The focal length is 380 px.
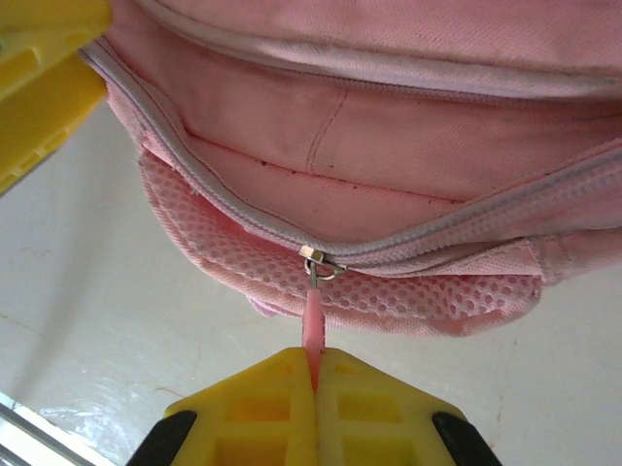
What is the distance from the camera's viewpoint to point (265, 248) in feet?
0.41

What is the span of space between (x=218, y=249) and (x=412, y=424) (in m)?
0.08

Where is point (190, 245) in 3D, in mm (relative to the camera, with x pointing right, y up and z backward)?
(-38, -4, -124)

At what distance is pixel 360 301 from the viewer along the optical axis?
12.1cm

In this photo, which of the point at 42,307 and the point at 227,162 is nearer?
the point at 227,162

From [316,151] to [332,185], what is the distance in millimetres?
12

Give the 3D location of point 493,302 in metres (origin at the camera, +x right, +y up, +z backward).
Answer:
(0.056, -0.021, -0.115)

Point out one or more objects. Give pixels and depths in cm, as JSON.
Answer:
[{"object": "metal slider", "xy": [318, 260], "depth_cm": 11.3}]

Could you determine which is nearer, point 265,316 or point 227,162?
point 227,162

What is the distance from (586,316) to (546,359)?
0.02m

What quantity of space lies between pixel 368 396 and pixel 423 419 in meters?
0.01

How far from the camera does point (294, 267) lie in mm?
123

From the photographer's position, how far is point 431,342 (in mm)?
167

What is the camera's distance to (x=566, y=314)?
0.15 meters

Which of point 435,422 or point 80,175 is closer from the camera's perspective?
point 435,422

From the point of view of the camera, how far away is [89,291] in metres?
0.22

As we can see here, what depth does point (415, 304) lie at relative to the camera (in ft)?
0.39

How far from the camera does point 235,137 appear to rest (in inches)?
5.12
